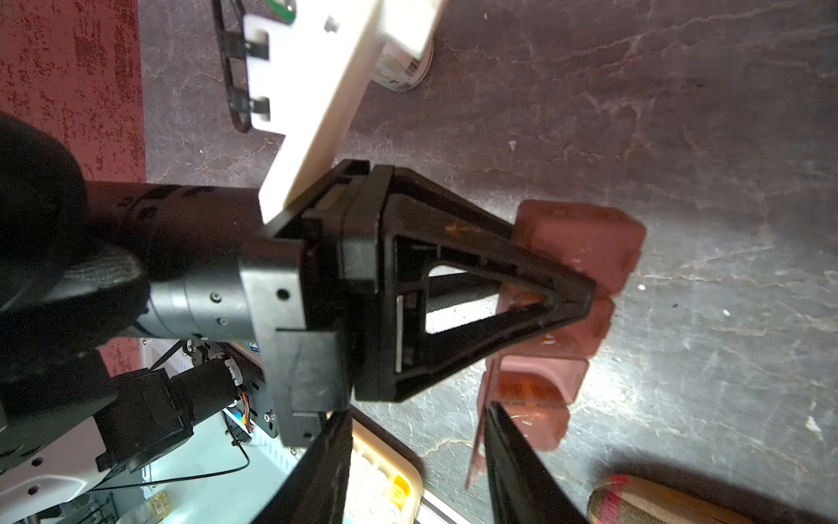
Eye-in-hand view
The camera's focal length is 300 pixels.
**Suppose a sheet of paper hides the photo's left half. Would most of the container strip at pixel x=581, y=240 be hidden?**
no

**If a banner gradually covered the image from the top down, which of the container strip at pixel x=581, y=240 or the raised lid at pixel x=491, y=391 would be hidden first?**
the container strip

